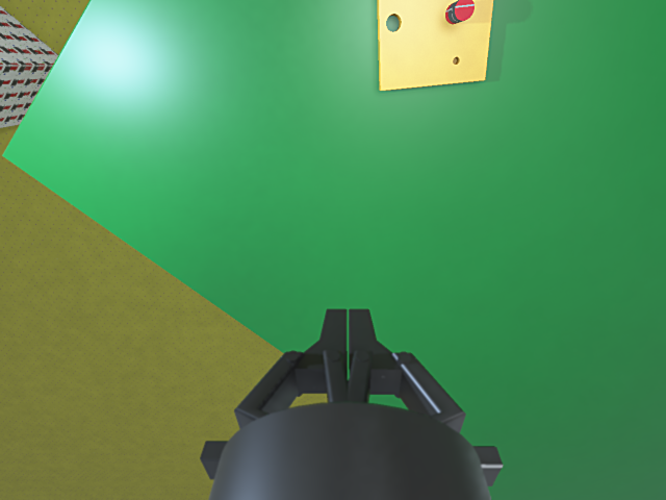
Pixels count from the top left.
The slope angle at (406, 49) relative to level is 0 deg.
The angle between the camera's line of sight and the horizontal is 62 deg.
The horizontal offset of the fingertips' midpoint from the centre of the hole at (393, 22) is 148mm.
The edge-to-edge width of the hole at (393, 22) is 15mm.
